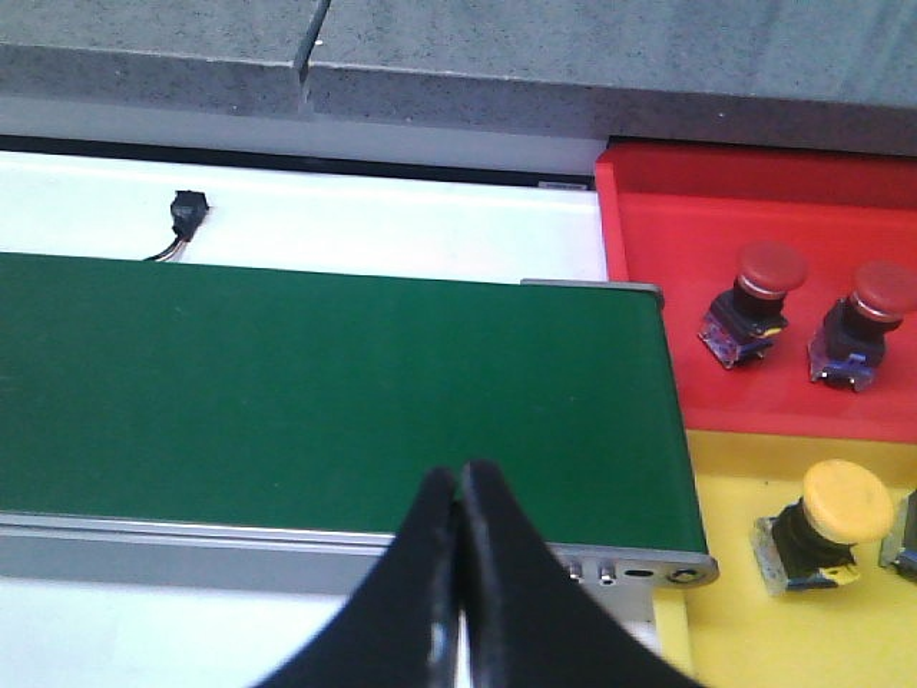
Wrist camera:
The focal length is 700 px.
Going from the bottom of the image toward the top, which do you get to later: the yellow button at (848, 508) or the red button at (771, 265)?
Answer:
The red button
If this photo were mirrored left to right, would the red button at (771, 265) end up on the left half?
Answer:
Yes
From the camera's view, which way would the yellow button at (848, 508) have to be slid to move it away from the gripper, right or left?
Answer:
Right
